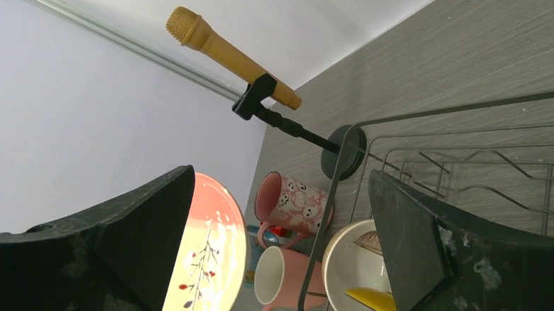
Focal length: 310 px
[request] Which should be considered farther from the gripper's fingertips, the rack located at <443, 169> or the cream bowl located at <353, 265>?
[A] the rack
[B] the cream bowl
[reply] [A]
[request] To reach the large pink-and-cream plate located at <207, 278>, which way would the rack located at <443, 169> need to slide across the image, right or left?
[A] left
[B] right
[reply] [A]
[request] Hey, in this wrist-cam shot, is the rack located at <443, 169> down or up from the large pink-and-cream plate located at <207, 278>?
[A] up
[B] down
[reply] [A]
